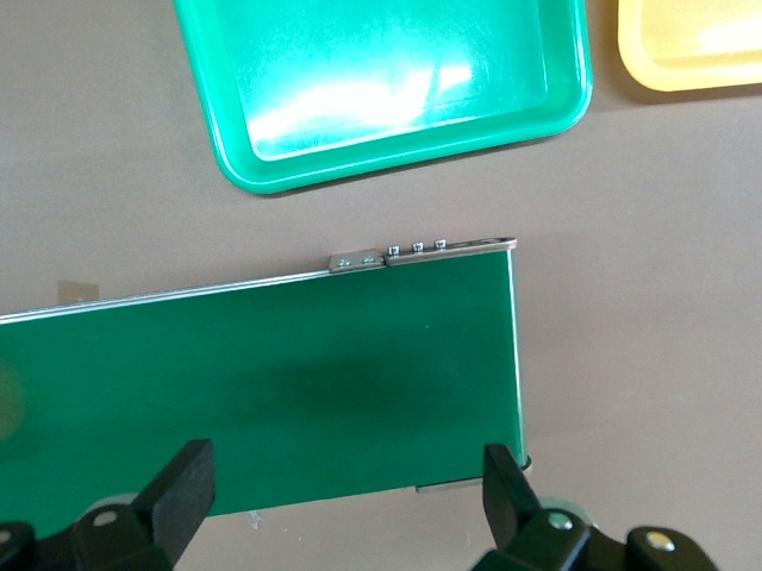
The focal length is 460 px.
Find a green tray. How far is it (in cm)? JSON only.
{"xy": [318, 89], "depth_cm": 31.6}
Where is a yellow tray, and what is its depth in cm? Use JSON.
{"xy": [679, 44], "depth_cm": 32.0}
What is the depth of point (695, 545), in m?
0.096
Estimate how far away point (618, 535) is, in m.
0.409
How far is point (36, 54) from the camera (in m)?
0.302
